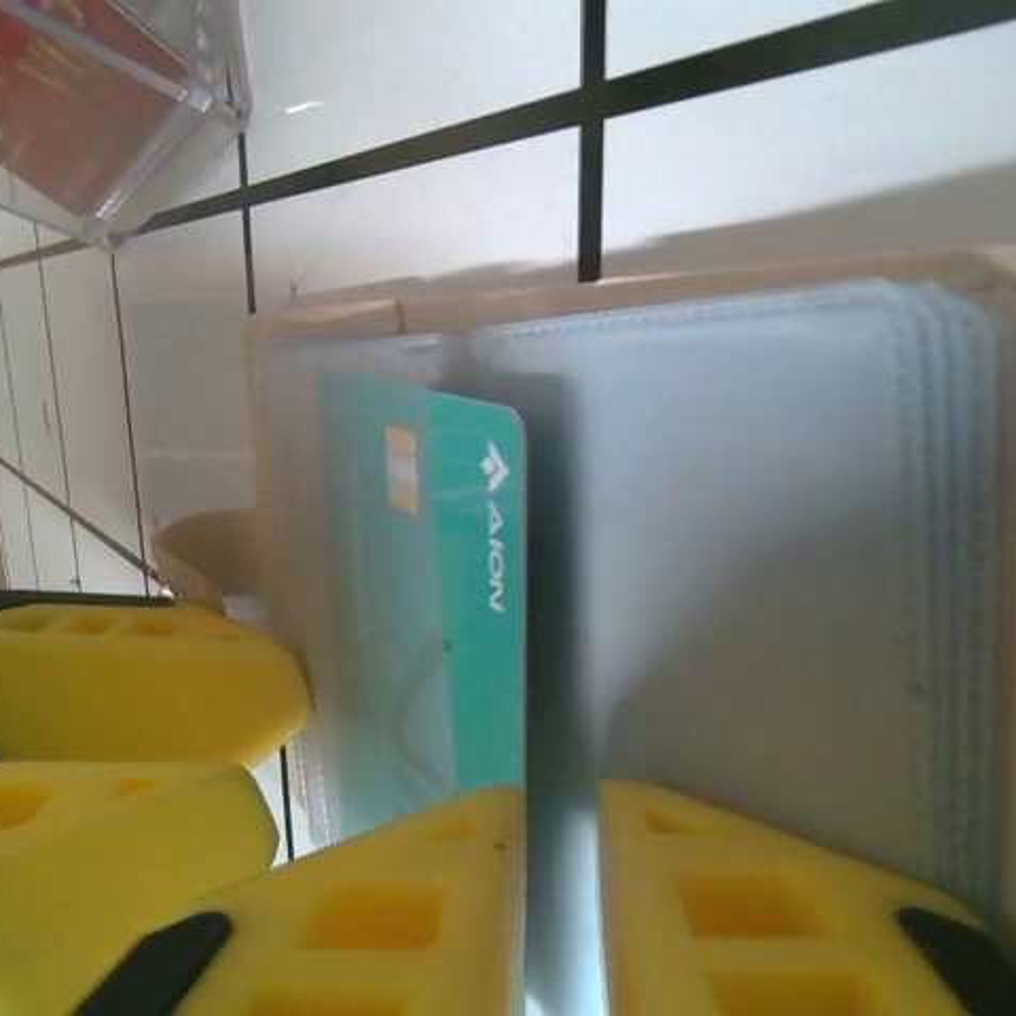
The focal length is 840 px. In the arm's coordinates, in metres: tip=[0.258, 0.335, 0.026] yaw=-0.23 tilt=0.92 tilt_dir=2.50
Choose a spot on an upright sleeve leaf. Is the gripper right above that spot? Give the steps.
Upright sleeve leaf: pixel (559, 595)
Where the gripper would land: (585, 815)
Gap right in the picture ~ -0.002 m
Gap up in the picture ~ 0.025 m
Picture right, in the arm's axes = (cos(yaw), sin(yaw)) = (cos(-0.23), sin(-0.23)) = (0.974, -0.228)
Picture up, in the arm's axes = (-sin(yaw), cos(yaw)) = (0.228, 0.974)
Move = gap right * picture right + gap up * picture up = -0.002 * (0.974, -0.228) + 0.025 * (0.228, 0.974) = (0.004, 0.025) m
Target = tip + move = (0.258, 0.335) + (0.004, 0.025) = (0.262, 0.360) m
Distance to move = sqrt(0.004**2 + 0.025**2) = 0.025 m
Lined up (within 0.02 m)? 0.025 >= 0.02, so no
